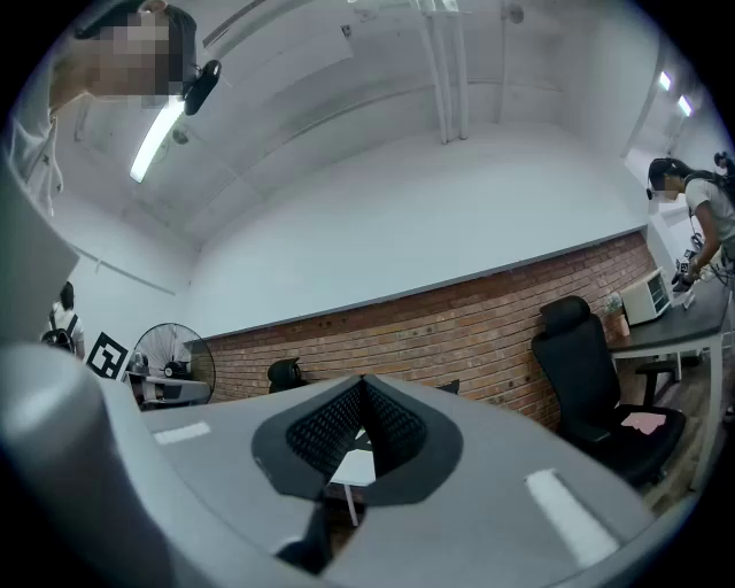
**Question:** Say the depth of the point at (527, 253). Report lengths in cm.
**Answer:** 76.8 centimeters

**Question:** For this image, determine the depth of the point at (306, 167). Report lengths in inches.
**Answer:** 57.9 inches

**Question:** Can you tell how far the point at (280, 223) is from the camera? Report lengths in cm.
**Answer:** 145.2 centimeters

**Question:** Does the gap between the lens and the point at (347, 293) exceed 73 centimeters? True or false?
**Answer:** True

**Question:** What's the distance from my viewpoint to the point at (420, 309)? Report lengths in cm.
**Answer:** 101.1 centimeters

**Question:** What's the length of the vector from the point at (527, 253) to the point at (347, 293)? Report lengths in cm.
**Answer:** 109.1 centimeters

